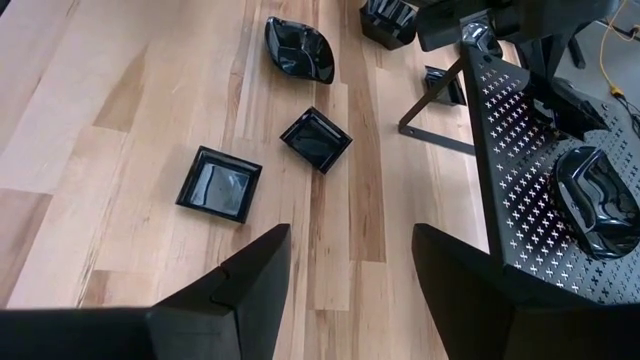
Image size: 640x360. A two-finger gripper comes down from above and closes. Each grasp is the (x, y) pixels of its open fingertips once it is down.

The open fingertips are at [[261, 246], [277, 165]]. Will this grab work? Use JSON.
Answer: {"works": false, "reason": "misses"}

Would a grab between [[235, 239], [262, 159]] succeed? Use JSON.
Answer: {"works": true}

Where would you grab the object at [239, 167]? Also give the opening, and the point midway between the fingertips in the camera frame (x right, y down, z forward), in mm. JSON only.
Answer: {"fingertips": [[176, 173], [263, 201]], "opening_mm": 84, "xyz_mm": [-101, 7, 310]}

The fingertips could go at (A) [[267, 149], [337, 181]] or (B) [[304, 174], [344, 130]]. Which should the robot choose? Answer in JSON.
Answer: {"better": "B", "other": "slips"}

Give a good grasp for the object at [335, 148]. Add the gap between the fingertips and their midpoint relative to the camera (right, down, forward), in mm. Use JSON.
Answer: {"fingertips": [[286, 119], [344, 165]], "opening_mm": 84, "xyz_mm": [-12, -43, 368]}

